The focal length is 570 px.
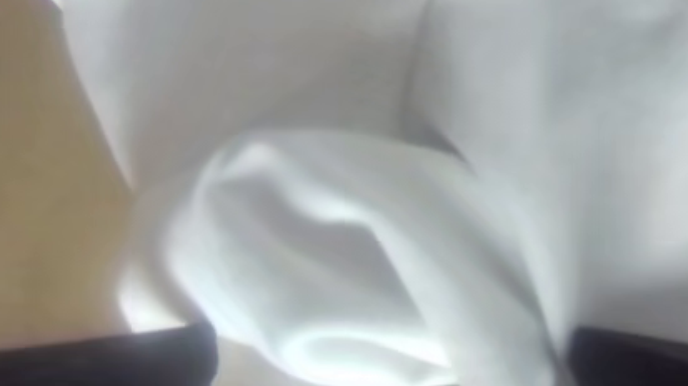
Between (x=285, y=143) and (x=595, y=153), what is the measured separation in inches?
2.55

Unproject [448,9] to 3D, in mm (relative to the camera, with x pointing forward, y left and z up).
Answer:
(125, -24, 42)

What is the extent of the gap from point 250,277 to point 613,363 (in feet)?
0.231

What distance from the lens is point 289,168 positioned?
113mm

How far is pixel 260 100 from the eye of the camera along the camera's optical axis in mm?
139

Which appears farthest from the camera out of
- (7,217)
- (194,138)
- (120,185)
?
(7,217)

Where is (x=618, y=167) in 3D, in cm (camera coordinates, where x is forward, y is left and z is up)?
(11.0, -5.7, 0.6)

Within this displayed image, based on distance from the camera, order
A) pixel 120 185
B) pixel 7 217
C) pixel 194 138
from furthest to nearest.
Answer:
pixel 7 217 > pixel 120 185 > pixel 194 138

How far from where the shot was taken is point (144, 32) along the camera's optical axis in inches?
5.85

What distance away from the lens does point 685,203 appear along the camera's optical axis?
103mm

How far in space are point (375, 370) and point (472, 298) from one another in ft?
0.082

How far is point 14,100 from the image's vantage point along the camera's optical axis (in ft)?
0.741

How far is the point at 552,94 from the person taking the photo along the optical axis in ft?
0.386

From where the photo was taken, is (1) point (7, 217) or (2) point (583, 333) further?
(1) point (7, 217)

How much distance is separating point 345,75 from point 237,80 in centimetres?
2.9

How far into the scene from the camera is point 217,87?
0.143m

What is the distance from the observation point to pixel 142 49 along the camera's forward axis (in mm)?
149

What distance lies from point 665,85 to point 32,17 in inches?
9.74

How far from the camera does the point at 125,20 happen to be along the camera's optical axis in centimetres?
14.9

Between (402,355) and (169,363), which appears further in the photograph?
(402,355)

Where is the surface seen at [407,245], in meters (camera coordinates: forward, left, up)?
(0.106, -0.012, -0.010)

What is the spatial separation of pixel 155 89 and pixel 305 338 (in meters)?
0.081
